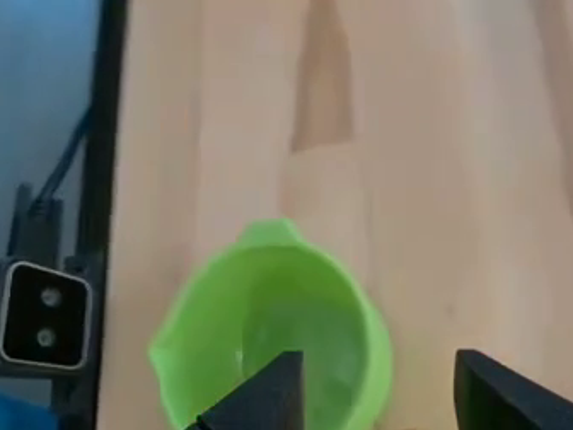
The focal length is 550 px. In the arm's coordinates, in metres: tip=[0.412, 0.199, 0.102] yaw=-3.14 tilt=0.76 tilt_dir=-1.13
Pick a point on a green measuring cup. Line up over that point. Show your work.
Green measuring cup: pixel (273, 301)
Where the gripper would land: (471, 413)
Error right in the image ≈ -0.075 m
Error up in the image ≈ 0.046 m
Image right, in the arm's axes = (cos(yaw), sin(yaw)) = (cos(-3.14), sin(-3.14)) = (-1.000, -0.002)
Image up, in the arm's axes = (-sin(yaw), cos(yaw)) = (0.002, -1.000)
Move = error right × image right + error up × image up = -0.075 × (-1.000, -0.002) + 0.046 × (0.002, -1.000) = (0.075, -0.046) m
New position = tip + move = (0.412, 0.199) + (0.075, -0.046) = (0.487, 0.153) m
Distance to move = √(0.075² + (-0.046)²) = 0.088 m
Lined up before moving (within 0.02 m)? 0.088 ≥ 0.02, so no
